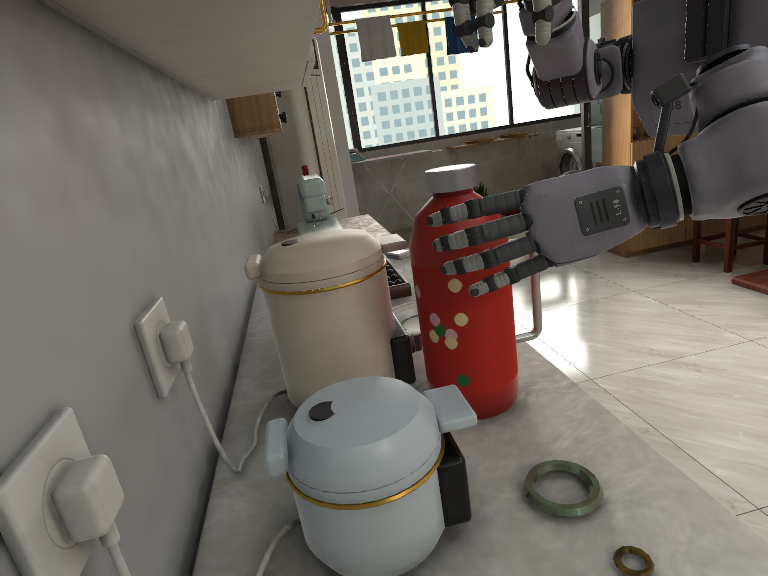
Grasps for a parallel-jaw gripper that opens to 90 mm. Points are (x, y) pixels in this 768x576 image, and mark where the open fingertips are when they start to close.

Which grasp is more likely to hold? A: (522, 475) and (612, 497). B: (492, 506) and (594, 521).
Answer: A

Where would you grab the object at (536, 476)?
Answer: [[514, 487], [613, 496]]

